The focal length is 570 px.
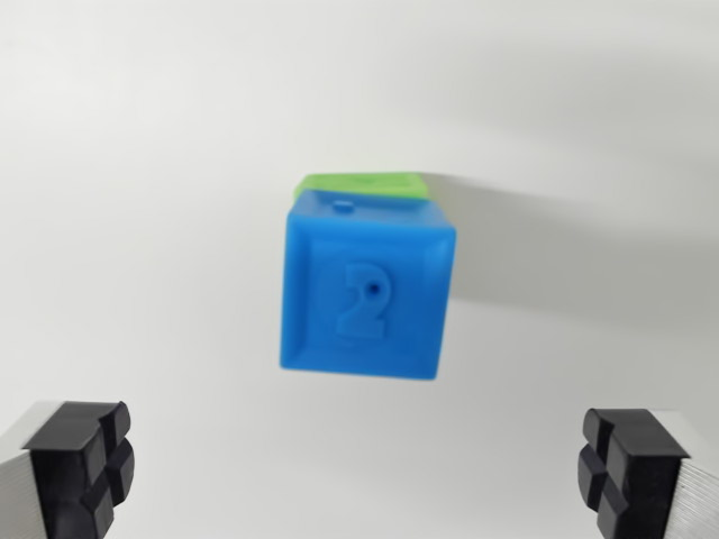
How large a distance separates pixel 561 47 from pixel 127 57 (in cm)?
19.3

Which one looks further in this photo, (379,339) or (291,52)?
(291,52)

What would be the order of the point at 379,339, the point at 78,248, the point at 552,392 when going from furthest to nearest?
the point at 552,392
the point at 78,248
the point at 379,339

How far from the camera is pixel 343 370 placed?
187mm

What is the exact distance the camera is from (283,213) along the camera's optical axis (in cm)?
27.6

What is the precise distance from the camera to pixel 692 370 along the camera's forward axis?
0.977 ft

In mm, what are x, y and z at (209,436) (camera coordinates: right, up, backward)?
(-86, -89, -310)

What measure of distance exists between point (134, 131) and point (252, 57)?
0.213 feet

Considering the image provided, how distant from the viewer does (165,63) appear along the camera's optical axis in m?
0.26

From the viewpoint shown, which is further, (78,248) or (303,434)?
(303,434)

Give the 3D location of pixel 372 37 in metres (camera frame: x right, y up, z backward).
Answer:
(0.002, 0.104, -0.253)

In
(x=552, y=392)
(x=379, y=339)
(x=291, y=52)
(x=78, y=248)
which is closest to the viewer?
(x=379, y=339)

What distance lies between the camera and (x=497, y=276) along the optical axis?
0.28m

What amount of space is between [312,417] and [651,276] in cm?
18.7

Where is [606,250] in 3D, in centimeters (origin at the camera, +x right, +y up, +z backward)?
(11.6, 1.0, -28.0)

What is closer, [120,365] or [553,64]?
[553,64]

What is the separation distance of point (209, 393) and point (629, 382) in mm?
221

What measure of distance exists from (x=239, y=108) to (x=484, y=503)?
247 millimetres

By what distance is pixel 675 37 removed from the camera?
253mm

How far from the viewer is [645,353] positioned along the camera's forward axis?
29.5 centimetres

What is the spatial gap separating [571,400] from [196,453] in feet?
0.67

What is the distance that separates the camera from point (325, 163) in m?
0.27

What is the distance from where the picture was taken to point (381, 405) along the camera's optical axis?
11.98 inches
